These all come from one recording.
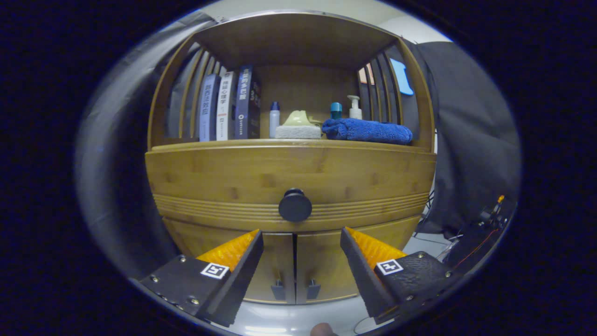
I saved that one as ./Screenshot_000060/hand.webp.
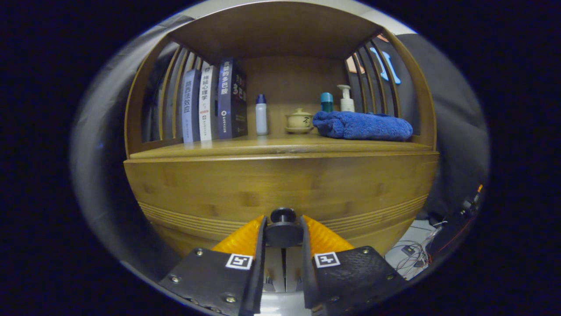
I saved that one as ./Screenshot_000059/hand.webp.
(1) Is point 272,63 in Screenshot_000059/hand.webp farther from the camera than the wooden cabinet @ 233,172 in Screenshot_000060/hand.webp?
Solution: Yes.
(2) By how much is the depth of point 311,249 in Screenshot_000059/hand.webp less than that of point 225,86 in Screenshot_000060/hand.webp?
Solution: 24.4 cm.
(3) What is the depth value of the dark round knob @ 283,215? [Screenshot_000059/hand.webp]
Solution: About 14.1 cm.
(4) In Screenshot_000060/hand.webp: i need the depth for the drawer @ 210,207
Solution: About 19.0 cm.
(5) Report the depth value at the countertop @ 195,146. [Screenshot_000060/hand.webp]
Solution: About 17.7 cm.
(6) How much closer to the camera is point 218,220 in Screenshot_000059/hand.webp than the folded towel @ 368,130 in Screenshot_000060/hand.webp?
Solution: 10.4 cm.
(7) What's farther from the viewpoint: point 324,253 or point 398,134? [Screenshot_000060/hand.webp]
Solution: Point 398,134.
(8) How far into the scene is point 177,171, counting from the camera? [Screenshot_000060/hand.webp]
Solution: About 17.4 cm.
